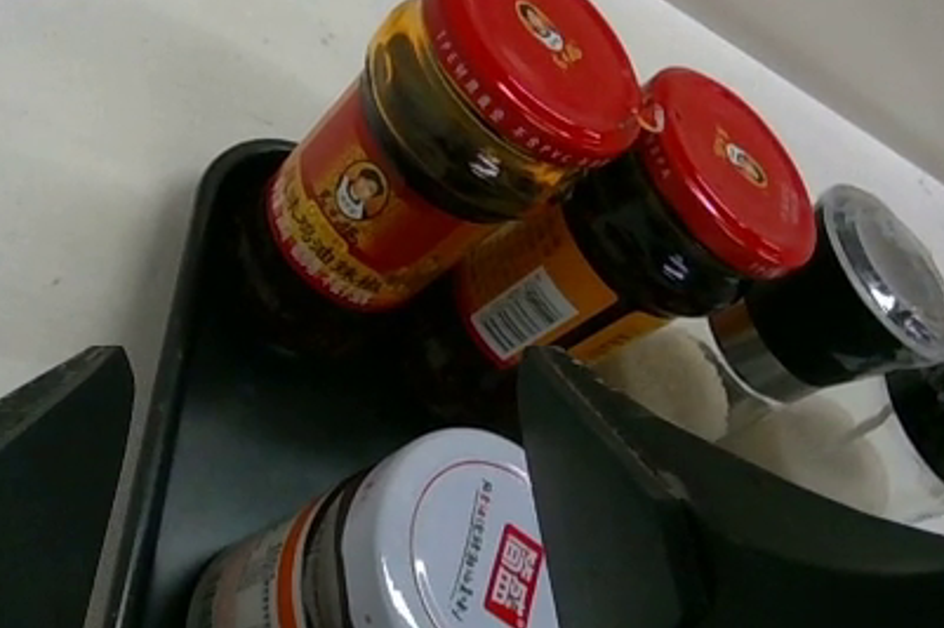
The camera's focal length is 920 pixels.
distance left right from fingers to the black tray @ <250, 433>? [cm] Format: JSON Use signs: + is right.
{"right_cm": -2.6}

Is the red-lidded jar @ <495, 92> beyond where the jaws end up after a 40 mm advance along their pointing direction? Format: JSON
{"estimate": true}

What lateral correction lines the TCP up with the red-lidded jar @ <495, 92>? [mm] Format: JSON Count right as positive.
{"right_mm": 37}

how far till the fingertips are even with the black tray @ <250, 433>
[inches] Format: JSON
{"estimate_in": 2.3}

